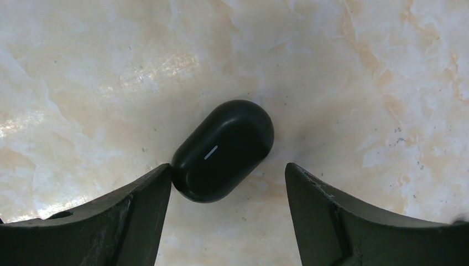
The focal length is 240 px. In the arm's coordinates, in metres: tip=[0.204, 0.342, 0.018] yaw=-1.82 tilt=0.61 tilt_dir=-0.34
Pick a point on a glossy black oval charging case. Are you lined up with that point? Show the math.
Glossy black oval charging case: pixel (223, 149)
Going straight down, the gripper lands at: (228, 167)
Error right in the picture: about -0.003 m
Error up in the picture: about 0.018 m
Picture right, in the arm's axes = (cos(yaw), sin(yaw)) = (cos(-1.82), sin(-1.82)) = (-0.247, -0.969)
Picture up, in the arm's axes = (-sin(yaw), cos(yaw)) = (0.969, -0.247)
Move = error right * picture right + error up * picture up = -0.003 * (-0.247, -0.969) + 0.018 * (0.969, -0.247) = (0.018, -0.002) m
Target = tip + move = (0.204, 0.342) + (0.018, -0.002) = (0.222, 0.340) m
Distance to move = sqrt(0.018^2 + (-0.002)^2) = 0.018 m
Lined up (within 0.02 m)? 0.018 < 0.02, so yes
